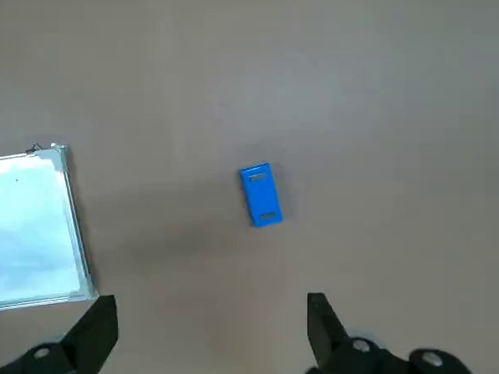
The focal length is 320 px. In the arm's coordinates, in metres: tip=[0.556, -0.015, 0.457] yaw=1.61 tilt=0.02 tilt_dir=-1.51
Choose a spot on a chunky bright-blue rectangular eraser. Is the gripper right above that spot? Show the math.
Chunky bright-blue rectangular eraser: pixel (257, 177)
Spot straight below the gripper: (234, 184)
Offset right in the image ≈ 0.040 m
Offset up in the image ≈ 0.014 m
Image right, in the arm's axes = (cos(yaw), sin(yaw)) = (cos(1.61), sin(1.61)) = (-0.039, 0.999)
Image up, in the arm's axes = (-sin(yaw), cos(yaw)) = (-0.999, -0.039)
Move = offset right × image right + offset up × image up = 0.040 × (-0.039, 0.999) + 0.014 × (-0.999, -0.039) = (-0.016, 0.039) m
Goal = tip + move = (0.556, -0.015) + (-0.016, 0.039) = (0.540, 0.024) m
Distance to move = √((-0.016)² + 0.039²) = 0.042 m
Lined up (within 0.02 m)? 0.042 ≥ 0.02, so no
